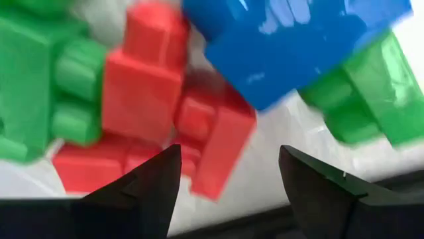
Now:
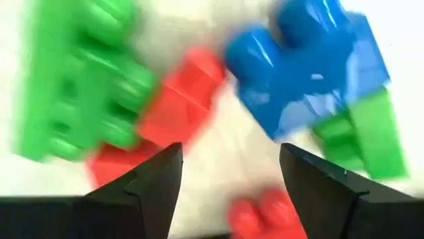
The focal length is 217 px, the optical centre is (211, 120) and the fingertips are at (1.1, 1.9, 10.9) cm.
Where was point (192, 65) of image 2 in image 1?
[138, 25]
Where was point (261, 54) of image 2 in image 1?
out of view
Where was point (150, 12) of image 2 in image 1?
out of view
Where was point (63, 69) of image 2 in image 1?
out of view
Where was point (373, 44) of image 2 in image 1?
out of view
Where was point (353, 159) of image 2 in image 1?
[365, 127]
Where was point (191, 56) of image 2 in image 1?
[135, 13]
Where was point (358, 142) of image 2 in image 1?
[367, 106]
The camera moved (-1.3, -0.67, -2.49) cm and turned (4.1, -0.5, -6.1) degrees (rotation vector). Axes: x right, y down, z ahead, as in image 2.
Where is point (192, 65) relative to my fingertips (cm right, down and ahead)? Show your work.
In image 1: (138, 25)
Lens distortion: small
Corrected for the turn = (138, 25) rotated by (-4.1, 0.5, 6.1) degrees = (152, 36)
Disparity in x = 152 − 192 = -40 px
Pixels from centre = 152 − 211 = -59 px
Depth = (focal length × move right − pixels from centre × move ahead) / disparity = (217 × (-1.3) − (-59) × (-2.49)) / (-40) = (-282.1 − 146.91) / (-40) = -429.01 / (-40) = 10.7 cm
Right of the camera = (x − centre x) × depth / focal length = (192 − 211) × 10.7 / 217 = -0.9 cm
Down from the camera = (y − centre y) × depth / focal length = (65 − 120) × 10.7 / 217 = -2.7 cm
From the fingertips = (right, down, depth) − fingertips = (-0.9, -2.7, 10.7) − (1.1, 1.9, 10.9) = (-2.0, -4.6, -0.2) cm
Would closing now pinch that exact spot? no
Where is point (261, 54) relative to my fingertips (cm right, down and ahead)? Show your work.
In image 1: out of view, so can't triangulate
Depth ≈ 10.6 cm
Right of the camera = (x − centre x) × depth / focal length = (261 − 211) × 10.6 / 217 = 2.4 cm
Down from the camera = (y − centre y) × depth / focal length = (54 − 120) × 10.6 / 217 = -3.2 cm
From the fingertips = (right, down, depth) − fingertips = (2.4, -3.2, 10.6) − (1.1, 1.9, 10.9) = (1.3, -5.1, -0.3) cm
Would closing now pinch that exact spot? no
